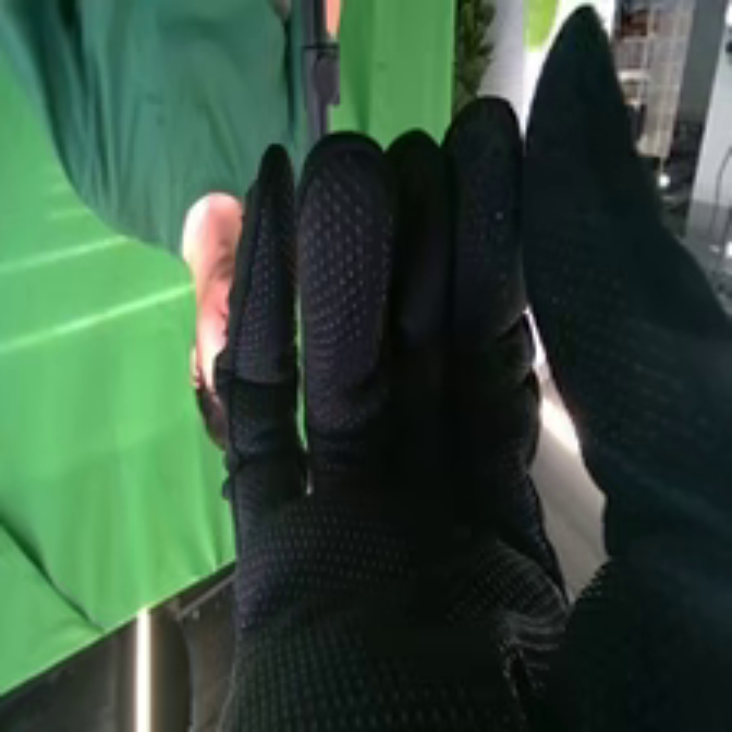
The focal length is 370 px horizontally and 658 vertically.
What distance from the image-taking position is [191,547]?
154.6cm

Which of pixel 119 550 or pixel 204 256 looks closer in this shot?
pixel 204 256

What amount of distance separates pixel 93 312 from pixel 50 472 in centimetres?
34.3

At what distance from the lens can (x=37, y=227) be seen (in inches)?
42.12

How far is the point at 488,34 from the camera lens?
226.1 cm

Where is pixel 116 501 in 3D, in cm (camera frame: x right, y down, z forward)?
(-94.1, 28.9, 135.8)

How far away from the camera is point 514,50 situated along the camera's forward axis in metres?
2.207

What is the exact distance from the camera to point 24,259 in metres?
1.070

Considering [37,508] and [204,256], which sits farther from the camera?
[37,508]

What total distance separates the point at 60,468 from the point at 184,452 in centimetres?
38.1

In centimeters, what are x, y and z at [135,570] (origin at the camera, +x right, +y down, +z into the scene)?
(-92.8, 46.2, 145.2)

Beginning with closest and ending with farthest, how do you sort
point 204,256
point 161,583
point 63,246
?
point 204,256 < point 63,246 < point 161,583

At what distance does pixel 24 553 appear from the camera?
1242 millimetres

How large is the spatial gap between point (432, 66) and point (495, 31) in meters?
1.370

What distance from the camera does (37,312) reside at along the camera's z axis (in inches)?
43.91

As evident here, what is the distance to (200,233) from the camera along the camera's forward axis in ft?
2.644

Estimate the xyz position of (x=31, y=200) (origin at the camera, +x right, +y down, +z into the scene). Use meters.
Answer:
(-0.970, -0.261, 1.049)

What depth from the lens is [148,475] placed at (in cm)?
139.7

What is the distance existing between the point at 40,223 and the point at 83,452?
17.69 inches

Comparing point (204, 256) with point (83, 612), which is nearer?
point (204, 256)

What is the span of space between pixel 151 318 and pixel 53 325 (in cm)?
26.8

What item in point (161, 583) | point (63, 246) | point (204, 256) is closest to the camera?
point (204, 256)

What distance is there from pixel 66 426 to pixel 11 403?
14.0 cm
